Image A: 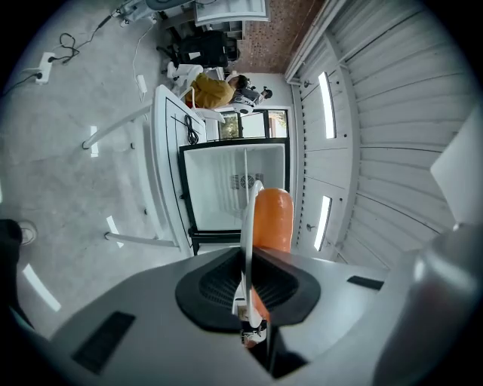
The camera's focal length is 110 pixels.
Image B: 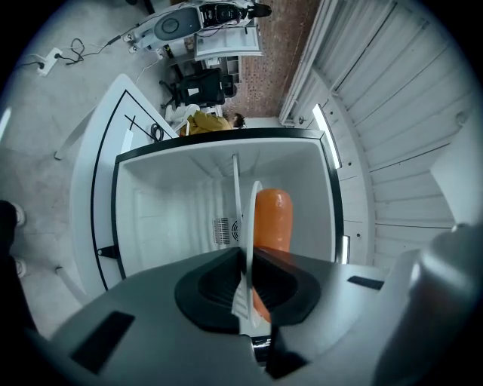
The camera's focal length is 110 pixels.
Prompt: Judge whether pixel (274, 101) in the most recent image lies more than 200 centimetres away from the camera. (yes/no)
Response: yes

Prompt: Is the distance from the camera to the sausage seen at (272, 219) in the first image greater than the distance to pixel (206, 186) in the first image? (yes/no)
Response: no

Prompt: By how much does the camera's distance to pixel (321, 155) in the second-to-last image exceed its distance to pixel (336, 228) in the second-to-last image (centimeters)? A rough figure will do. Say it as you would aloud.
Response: thirty-eight centimetres

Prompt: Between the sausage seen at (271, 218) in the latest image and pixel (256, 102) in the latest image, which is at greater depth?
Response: pixel (256, 102) in the latest image

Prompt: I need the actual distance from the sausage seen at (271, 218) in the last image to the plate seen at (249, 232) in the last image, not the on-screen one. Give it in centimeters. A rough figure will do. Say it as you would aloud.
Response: three centimetres

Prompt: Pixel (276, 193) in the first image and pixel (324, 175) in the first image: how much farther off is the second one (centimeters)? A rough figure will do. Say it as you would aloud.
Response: two hundred sixteen centimetres

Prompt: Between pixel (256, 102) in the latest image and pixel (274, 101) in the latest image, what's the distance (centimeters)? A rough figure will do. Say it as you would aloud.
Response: fifty-one centimetres

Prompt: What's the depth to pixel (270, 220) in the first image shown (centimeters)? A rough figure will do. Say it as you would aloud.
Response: eleven centimetres

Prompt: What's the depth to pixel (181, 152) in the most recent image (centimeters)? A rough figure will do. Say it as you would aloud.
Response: eighteen centimetres

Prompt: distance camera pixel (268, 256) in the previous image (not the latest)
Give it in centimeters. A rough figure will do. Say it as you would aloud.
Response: eight centimetres

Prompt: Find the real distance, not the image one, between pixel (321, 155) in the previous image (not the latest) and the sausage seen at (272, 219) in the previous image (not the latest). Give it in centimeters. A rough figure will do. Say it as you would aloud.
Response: two hundred ninety-four centimetres

